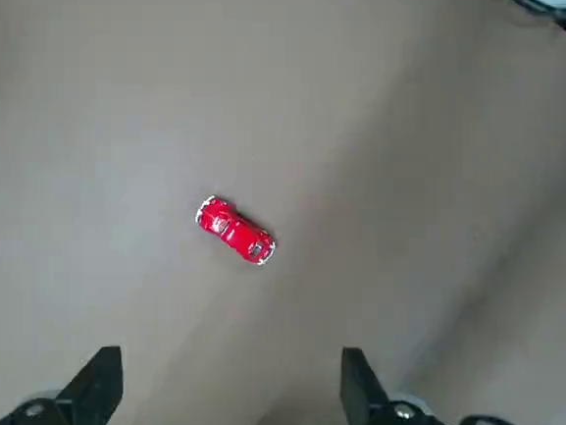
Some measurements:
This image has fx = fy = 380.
Per the end effector's camera, does it need to go up or down to point at the red toy car? Use a full sentence.
=> To aim directly at the red toy car, the end effector must shift, in its own camera frame, up.
